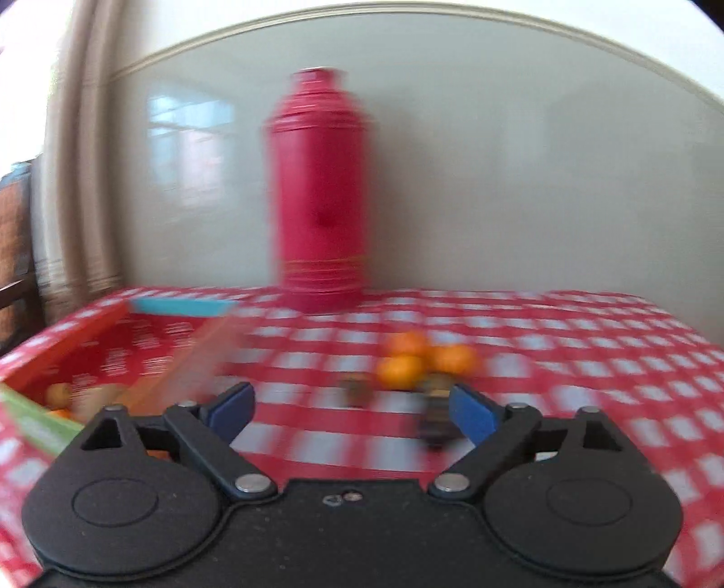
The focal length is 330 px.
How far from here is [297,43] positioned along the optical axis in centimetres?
47.8

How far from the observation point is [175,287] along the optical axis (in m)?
0.61

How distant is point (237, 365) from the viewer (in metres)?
0.34

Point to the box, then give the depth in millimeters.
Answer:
[113,353], 333 millimeters

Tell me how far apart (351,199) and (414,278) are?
0.21 m

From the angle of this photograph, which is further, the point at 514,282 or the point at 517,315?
the point at 514,282

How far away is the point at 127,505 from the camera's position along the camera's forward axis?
0.136 feet

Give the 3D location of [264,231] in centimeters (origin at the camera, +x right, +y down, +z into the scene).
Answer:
(-16.6, -14.1, 60.2)

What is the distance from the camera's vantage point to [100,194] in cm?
56.7

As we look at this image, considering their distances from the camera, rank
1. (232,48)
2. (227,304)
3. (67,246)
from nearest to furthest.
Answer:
(227,304) → (232,48) → (67,246)

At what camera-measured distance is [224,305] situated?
1.181 feet

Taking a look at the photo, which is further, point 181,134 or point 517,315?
point 181,134

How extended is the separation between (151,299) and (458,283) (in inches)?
19.43

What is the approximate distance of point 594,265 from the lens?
21.00 inches

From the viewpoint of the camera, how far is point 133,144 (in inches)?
22.65

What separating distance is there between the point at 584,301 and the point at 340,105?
513 mm

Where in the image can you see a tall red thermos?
(321, 190)

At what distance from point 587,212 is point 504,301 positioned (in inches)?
10.31

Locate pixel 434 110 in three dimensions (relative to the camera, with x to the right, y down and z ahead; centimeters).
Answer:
(13.8, -33.7, 49.5)
